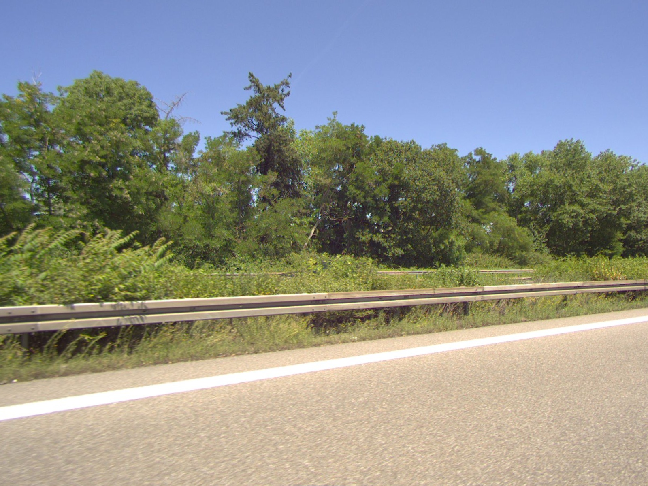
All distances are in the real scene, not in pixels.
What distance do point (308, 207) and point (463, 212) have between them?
60.4 ft

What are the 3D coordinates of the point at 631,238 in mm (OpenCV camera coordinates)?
(53902, -802, 70000)

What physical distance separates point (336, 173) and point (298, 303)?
40.5 m

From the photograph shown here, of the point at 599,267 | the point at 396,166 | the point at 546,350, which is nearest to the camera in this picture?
the point at 546,350

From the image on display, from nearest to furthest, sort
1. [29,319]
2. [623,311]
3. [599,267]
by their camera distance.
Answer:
[29,319]
[623,311]
[599,267]

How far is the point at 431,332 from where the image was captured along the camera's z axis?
6834 millimetres

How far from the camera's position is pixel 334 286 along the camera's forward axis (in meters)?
7.37

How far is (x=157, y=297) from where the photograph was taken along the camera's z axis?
5.56m

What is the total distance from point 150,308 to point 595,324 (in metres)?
8.31

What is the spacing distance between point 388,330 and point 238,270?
290 centimetres

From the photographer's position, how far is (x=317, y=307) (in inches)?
264

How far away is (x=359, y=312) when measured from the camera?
8740 mm

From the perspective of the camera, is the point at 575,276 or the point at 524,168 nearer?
the point at 575,276

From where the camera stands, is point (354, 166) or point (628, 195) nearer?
point (354, 166)

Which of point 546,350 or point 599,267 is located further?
point 599,267

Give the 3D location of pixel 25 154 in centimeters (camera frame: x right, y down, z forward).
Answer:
(-2005, -568, 2678)

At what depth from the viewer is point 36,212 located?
92.5ft

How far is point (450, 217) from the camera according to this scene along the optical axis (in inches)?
1699

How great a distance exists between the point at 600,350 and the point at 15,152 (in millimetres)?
34305

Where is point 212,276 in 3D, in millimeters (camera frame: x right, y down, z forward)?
(-1915, 550, 6856)

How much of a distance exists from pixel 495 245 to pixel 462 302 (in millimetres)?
47400

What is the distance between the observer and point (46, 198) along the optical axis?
3035 cm

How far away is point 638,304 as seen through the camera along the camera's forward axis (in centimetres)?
1116
